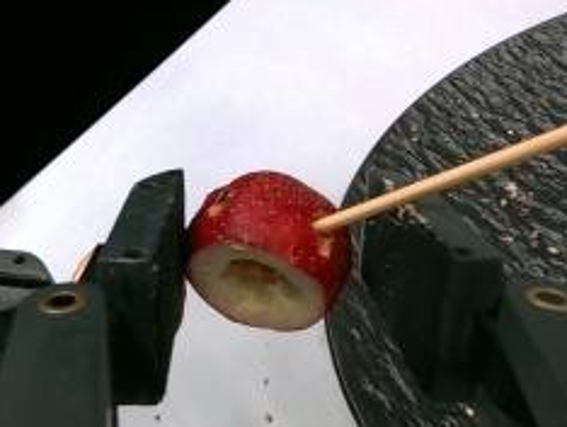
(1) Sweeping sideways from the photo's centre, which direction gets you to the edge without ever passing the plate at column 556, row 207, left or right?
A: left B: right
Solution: A
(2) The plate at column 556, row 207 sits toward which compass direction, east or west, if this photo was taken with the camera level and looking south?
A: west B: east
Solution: A
